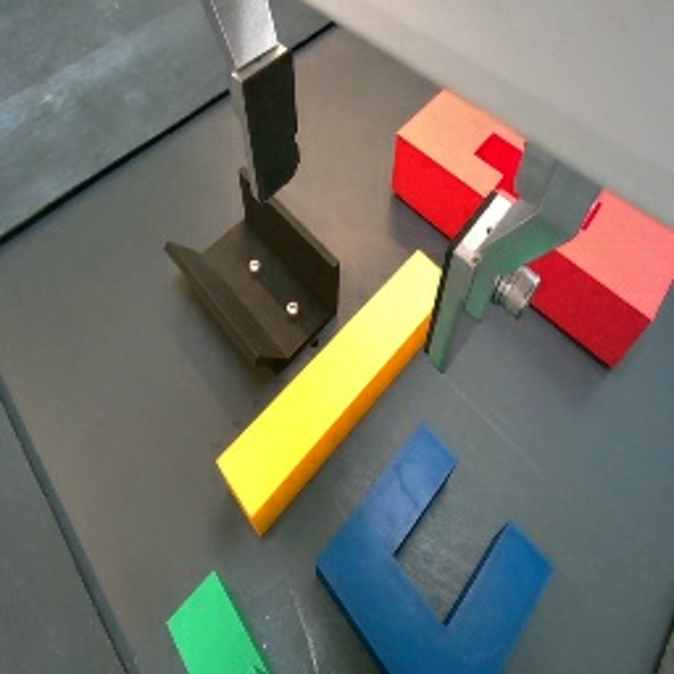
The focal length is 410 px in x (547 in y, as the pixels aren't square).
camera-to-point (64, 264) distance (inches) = 14.8
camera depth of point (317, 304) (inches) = 13.7
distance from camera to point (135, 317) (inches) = 13.8
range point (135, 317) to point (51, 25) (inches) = 9.7
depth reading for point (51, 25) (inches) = 15.8
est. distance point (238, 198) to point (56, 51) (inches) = 8.2
